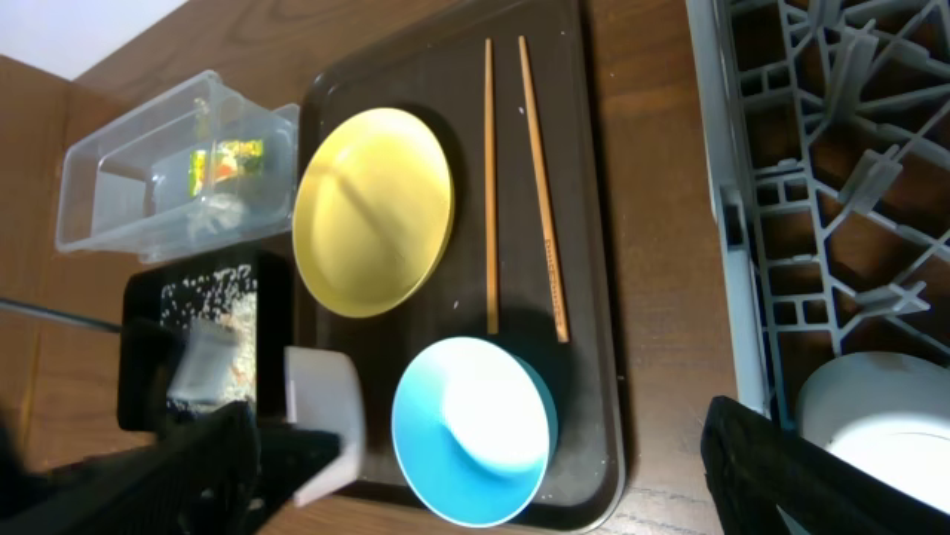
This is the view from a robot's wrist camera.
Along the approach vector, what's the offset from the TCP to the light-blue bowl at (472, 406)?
~21.2 cm
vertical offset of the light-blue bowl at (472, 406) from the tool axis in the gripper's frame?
down: 17.4 cm
